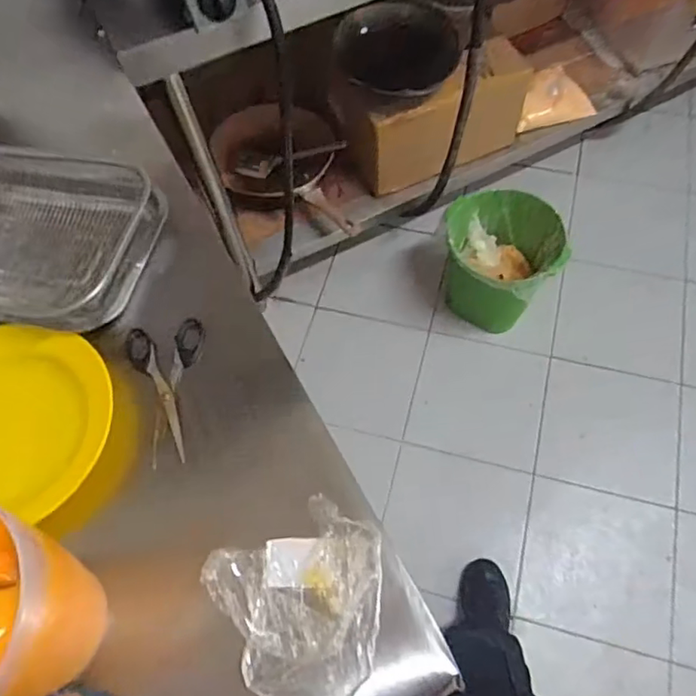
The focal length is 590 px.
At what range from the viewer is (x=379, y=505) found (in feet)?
4.429

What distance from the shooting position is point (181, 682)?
0.479 metres

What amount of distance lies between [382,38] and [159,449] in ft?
3.550

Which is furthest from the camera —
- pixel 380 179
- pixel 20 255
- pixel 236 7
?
pixel 380 179

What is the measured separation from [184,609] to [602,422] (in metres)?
1.159

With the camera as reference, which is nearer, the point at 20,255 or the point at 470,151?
the point at 20,255

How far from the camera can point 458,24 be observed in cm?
119.8

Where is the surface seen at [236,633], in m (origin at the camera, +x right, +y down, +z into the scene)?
(-0.090, 0.231, 0.480)

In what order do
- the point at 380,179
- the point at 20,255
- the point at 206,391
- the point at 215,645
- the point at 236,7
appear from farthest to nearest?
the point at 380,179, the point at 236,7, the point at 20,255, the point at 206,391, the point at 215,645

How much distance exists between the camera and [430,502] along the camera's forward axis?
1.312m

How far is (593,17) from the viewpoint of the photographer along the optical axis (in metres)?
1.479

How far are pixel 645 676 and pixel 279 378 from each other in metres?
0.995

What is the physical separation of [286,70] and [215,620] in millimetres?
1274

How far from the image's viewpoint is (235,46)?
908 millimetres

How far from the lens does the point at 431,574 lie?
128.8cm

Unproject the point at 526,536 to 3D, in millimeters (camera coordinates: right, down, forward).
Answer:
(372, 394, 1242)

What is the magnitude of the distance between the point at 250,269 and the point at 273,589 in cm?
98.9

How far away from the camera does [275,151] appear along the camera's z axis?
4.953ft

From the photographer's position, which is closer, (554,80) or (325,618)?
(325,618)

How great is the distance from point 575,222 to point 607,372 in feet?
3.119

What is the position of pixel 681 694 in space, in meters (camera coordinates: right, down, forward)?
(0.621, 0.645, 1.108)

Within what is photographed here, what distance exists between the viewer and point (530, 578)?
1226 millimetres

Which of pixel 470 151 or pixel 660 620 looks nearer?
pixel 660 620
